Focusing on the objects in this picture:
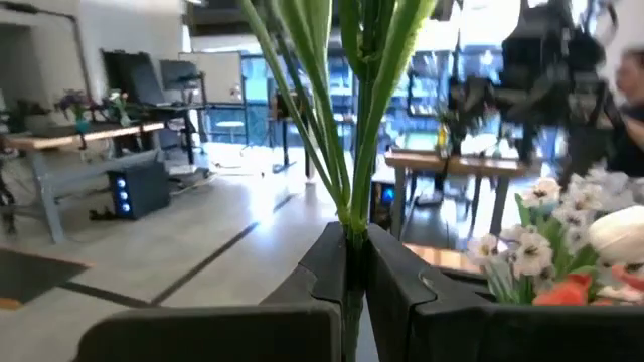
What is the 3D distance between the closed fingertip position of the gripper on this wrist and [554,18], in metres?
0.44

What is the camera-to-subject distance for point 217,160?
4620mm

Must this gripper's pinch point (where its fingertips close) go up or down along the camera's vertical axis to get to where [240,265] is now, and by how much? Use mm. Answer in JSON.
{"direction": "down", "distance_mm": 557}

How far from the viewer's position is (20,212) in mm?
2595

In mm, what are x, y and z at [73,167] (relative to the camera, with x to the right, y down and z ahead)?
(-2081, -137, 2668)

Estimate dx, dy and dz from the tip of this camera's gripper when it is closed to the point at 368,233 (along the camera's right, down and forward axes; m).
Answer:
(0.003, -0.004, -0.013)

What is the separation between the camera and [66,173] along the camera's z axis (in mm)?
2560

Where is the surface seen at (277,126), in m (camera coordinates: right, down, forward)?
(-0.688, -0.828, 4.673)

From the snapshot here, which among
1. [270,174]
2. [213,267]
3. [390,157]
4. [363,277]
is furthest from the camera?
[270,174]

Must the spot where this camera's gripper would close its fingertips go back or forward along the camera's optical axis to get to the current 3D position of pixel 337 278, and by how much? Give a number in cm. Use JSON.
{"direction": "back", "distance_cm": 4.1}

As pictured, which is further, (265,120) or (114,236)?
(265,120)

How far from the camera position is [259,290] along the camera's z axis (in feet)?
6.67

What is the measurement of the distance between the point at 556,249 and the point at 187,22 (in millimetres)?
5436

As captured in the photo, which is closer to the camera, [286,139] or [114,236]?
[114,236]

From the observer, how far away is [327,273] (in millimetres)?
71

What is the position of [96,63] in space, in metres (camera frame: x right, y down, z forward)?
(-2.456, -1.289, 3.454)

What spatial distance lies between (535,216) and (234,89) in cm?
493.4

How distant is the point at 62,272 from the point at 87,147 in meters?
1.07

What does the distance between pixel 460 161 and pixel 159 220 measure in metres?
2.62

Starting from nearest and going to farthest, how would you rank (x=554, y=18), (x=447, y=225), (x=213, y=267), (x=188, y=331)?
1. (x=188, y=331)
2. (x=554, y=18)
3. (x=213, y=267)
4. (x=447, y=225)

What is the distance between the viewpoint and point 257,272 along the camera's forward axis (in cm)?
221.9

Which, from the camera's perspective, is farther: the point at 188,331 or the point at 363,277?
the point at 363,277

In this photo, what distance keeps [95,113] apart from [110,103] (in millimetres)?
157

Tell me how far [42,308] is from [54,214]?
992 millimetres

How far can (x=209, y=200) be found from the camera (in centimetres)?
349.6

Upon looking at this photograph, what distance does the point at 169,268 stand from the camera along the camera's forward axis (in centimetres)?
223.5

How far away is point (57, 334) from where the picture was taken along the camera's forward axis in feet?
5.41
